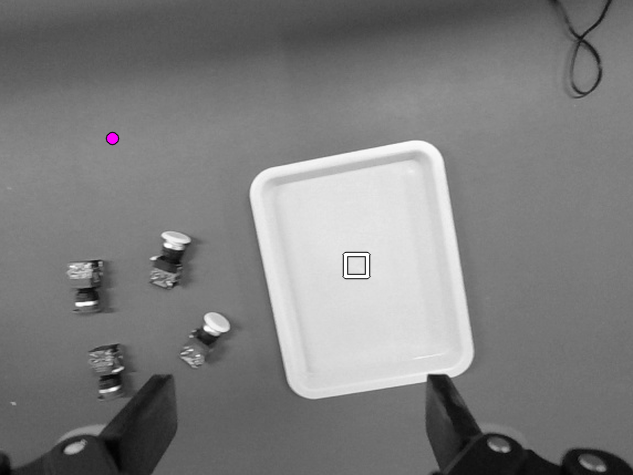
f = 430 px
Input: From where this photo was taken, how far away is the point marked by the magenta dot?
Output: 63.4 cm
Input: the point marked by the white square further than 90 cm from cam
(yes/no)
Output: no
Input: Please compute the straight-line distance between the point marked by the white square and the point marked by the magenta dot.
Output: 40.6 cm
